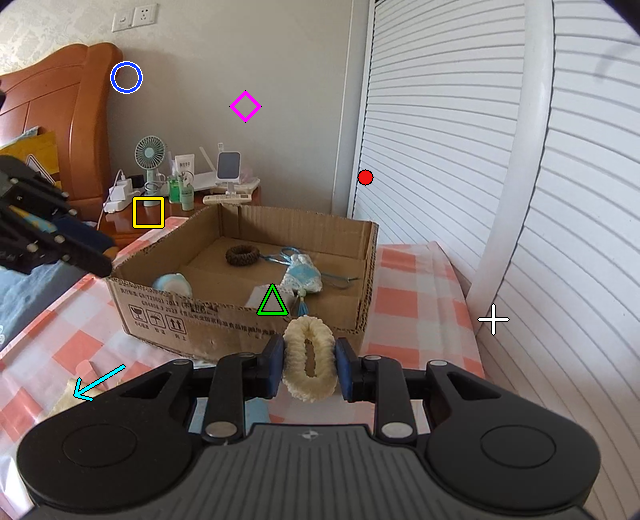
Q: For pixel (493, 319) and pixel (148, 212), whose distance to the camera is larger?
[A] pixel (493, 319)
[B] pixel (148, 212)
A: [B]
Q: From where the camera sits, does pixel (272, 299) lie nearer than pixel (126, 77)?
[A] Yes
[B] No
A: [A]
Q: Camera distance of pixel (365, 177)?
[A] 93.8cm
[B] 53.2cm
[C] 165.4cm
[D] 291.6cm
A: [A]
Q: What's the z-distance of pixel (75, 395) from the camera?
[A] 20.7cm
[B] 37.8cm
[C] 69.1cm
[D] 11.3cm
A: [A]
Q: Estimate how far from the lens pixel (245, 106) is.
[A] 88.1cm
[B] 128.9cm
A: [A]
